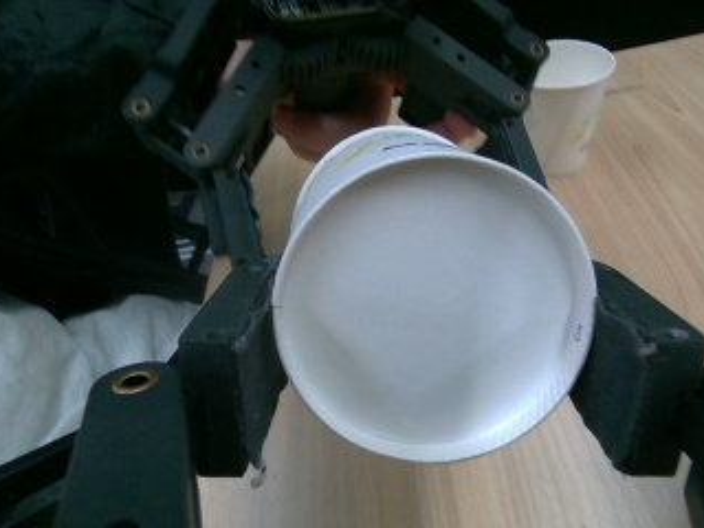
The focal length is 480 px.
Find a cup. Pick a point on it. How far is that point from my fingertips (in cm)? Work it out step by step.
Where the fingertips would meet: pixel (417, 291), depth ~ 11.2 cm
Cup: pixel (432, 320), depth ~ 8.1 cm
Forward = object depth - fingertip depth = 8.1 - 11.2 = -3.1 cm
Right of the fingertips ~ 0.0 cm
Down from the fingertips ~ 0.3 cm
Total distance = sqrt(forward**2 + right**2 + down**2) = sqrt((-3.1)**2 + 0.0**2 + 0.3**2) = 3.1 cm
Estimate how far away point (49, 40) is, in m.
0.271
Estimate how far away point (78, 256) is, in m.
0.327
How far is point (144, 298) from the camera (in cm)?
36.8
